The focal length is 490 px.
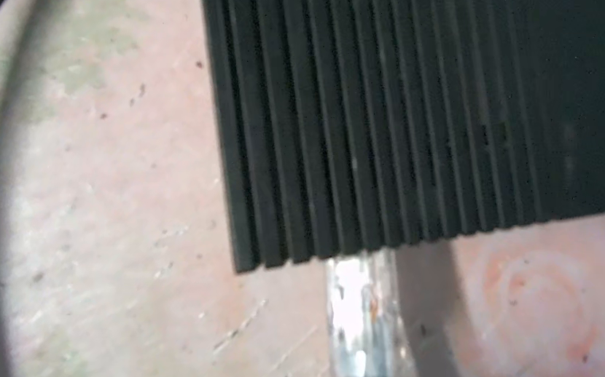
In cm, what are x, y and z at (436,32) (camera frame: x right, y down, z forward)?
(2.3, -2.5, 7.9)

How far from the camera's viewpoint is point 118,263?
0.108 meters

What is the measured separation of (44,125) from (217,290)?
4.8cm

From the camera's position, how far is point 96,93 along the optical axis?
0.107 m

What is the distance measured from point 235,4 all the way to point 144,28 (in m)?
0.033

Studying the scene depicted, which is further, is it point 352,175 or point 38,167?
point 38,167

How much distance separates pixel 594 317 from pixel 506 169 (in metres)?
0.045

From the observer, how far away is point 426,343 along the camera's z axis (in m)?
0.103

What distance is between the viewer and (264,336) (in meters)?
0.106

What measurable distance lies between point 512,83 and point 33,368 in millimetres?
107

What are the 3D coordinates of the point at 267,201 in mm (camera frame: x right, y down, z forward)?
(-5, 2, 81)

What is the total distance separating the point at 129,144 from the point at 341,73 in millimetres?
50

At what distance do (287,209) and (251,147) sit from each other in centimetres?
1.1

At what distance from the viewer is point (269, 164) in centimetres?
8.1

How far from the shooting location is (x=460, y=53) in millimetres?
79

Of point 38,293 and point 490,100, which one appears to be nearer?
point 490,100

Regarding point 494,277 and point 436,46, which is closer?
point 436,46

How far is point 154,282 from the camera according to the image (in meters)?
0.108

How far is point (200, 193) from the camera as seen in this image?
10.6 cm

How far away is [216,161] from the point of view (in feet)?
0.346

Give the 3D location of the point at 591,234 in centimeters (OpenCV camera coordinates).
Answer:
(6.2, 0.9, 9.9)
